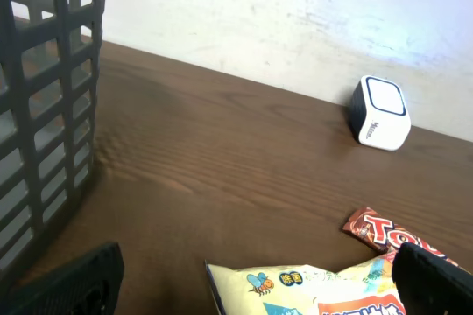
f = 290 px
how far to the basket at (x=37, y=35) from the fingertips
~135 mm

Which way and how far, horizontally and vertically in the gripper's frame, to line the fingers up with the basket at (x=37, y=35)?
left by 97 mm, then up by 66 mm

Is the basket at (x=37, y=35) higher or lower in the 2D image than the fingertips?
higher

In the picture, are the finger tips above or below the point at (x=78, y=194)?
below

